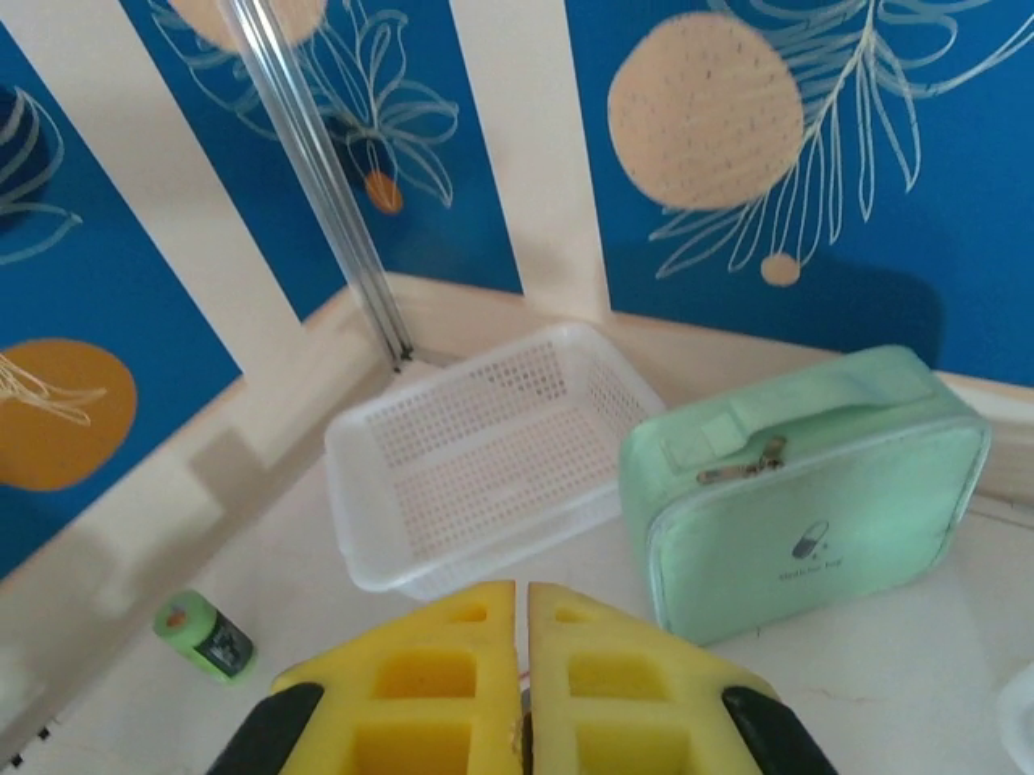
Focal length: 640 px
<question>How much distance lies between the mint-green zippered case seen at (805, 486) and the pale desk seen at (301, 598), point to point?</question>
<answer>about 21.4 inches</answer>
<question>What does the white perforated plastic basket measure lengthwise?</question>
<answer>about 14.0 inches</answer>
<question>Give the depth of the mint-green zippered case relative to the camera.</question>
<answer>about 17.1 inches</answer>
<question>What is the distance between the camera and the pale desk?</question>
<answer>about 27.8 inches</answer>
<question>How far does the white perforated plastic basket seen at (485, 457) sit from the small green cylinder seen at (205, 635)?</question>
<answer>about 13.9 inches</answer>
